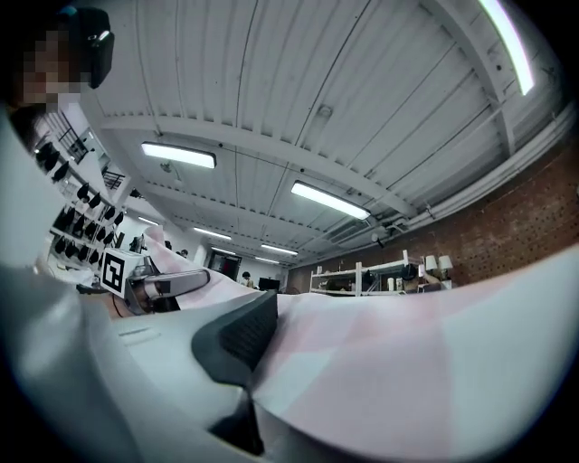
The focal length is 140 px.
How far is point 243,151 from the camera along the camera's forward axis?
1.67m

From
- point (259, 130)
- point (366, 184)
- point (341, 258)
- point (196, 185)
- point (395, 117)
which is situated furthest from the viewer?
point (341, 258)

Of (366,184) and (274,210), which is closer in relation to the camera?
(366,184)

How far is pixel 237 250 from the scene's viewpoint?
15.760ft

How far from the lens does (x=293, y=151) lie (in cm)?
148.6

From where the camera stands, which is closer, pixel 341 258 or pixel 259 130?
pixel 259 130

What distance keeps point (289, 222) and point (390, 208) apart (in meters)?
2.22

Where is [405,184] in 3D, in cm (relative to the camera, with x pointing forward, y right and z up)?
(159.9, 169.1, 62.0)

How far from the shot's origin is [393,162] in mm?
1397

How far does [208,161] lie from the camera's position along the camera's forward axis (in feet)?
4.55

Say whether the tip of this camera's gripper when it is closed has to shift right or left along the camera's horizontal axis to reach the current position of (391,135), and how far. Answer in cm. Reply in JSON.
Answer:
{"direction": "right", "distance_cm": 109.7}

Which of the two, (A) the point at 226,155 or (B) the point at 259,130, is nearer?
(B) the point at 259,130

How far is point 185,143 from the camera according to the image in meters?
1.57

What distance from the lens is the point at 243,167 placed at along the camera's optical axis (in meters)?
1.95

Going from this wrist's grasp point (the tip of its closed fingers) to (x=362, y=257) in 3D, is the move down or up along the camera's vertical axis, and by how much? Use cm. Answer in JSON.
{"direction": "down", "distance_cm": 71.7}

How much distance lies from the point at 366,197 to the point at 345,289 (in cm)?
195.2

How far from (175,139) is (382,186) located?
324.9 centimetres

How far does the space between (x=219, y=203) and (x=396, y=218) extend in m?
3.69

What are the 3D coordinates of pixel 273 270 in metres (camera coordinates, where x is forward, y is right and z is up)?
(4.919, -0.607, -1.656)

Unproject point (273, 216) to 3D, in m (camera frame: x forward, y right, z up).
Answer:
(3.224, -0.388, 0.234)

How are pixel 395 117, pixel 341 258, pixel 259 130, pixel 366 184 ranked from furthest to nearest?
1. pixel 341 258
2. pixel 366 184
3. pixel 259 130
4. pixel 395 117

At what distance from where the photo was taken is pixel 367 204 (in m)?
2.19

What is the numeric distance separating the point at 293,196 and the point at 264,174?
2.174ft

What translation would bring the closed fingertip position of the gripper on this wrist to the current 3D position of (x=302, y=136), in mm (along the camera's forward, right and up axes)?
(1259, 148, 1065)

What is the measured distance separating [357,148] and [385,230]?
5.650 ft

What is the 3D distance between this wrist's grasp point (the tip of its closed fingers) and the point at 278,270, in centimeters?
512.8

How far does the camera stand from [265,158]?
1.76 m
